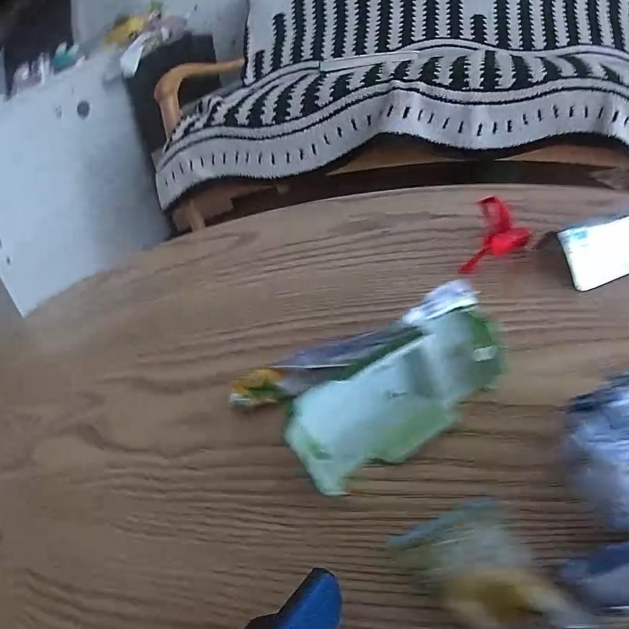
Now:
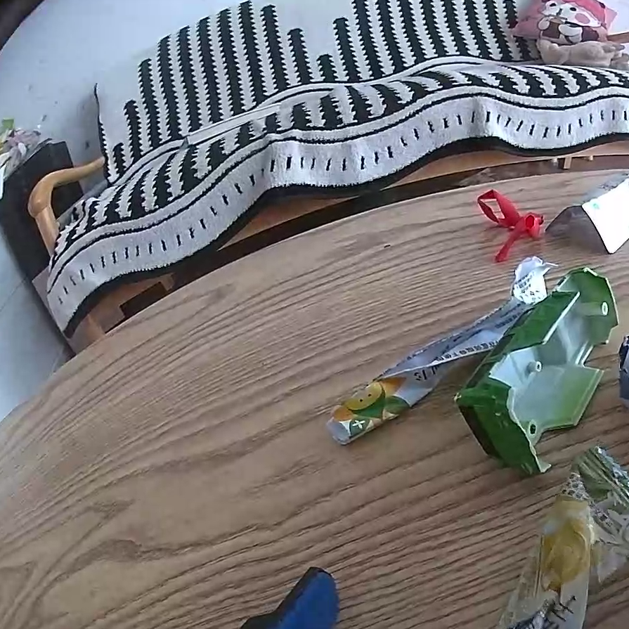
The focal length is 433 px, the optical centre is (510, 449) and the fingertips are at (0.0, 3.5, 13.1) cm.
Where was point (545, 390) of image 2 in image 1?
[396, 420]
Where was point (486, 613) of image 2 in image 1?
[247, 586]
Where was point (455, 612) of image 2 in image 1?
[230, 574]
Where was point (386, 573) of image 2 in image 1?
[208, 524]
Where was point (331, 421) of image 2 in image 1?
[230, 390]
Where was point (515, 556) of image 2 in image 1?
[285, 554]
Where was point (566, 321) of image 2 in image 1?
[434, 358]
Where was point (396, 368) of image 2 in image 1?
[288, 361]
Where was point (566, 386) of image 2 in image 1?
[412, 422]
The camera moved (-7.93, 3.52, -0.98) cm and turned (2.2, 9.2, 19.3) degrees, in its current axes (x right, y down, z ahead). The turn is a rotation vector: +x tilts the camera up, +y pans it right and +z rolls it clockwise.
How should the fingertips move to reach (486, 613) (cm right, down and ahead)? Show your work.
Match in image 1: (247, 586)
Lens distortion: too large to triangulate
Estimated depth ≈ 11.3 cm
Right of the camera ≈ -0.7 cm
Down from the camera ≈ 4.5 cm
From the fingertips = (right, down, depth) - fingertips = (-0.7, 4.5, 11.3) - (0.0, 3.5, 13.1) = (-0.7, 1.0, -1.8) cm
Would the fingertips close on that exact spot? yes
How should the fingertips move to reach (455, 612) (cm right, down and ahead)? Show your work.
Match in image 1: (230, 574)
Lens distortion: too large to triangulate
Estimated depth ≈ 11.3 cm
Right of the camera ≈ -1.5 cm
Down from the camera ≈ 4.5 cm
From the fingertips = (right, down, depth) - fingertips = (-1.5, 4.5, 11.3) - (0.0, 3.5, 13.1) = (-1.5, 1.0, -1.8) cm
Would the fingertips close on that exact spot? yes
